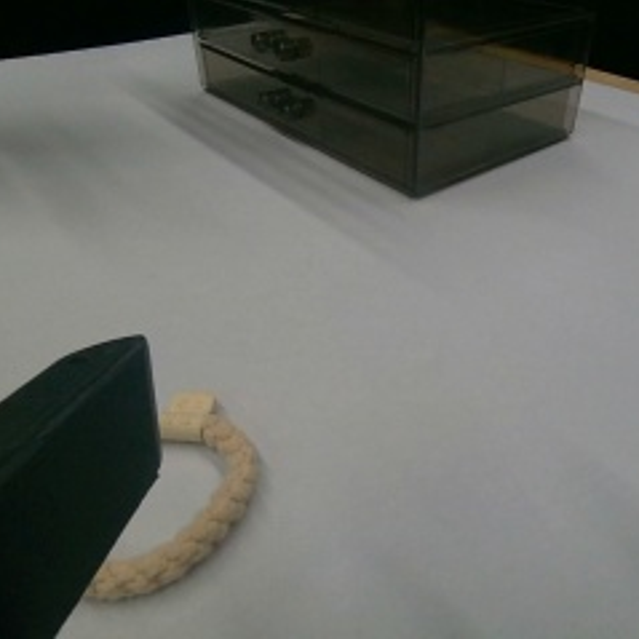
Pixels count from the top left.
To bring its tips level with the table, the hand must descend 2.3 inches.
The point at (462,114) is 1.4 inches above the table.
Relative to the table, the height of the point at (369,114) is 1.3 inches.
